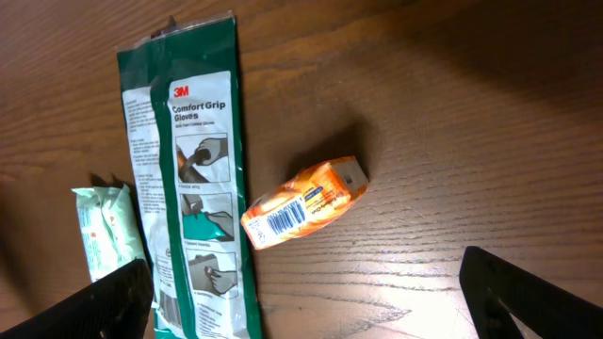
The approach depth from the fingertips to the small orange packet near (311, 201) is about 7.7 cm.
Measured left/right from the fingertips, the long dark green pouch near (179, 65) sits 10.0 cm left.
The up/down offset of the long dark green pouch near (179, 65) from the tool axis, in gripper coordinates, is 4.4 cm up.
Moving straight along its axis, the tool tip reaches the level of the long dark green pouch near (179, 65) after 19.3 cm.
